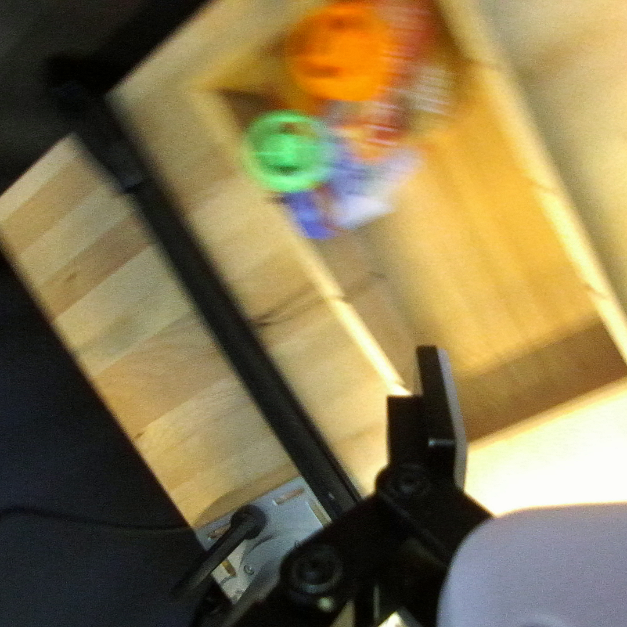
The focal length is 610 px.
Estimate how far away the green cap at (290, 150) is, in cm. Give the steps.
Physical size ≈ 3.1 cm
Opposite edges: (290, 110), (290, 192)
Size in the image = 192 − 110 = 82 px
Distance from the camera = focal length × physical size / size in the image = 610 × 3.1 / 82 = 23.1 cm
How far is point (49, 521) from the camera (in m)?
0.73
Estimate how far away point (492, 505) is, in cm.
42.4
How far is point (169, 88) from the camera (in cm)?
41.5
